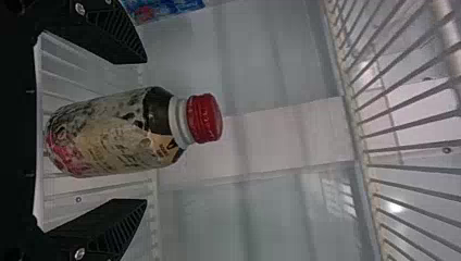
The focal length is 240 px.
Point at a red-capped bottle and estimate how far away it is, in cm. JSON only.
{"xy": [108, 133], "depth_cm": 17.0}
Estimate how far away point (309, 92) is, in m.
0.329
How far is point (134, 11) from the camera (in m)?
0.210
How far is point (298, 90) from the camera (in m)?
0.331
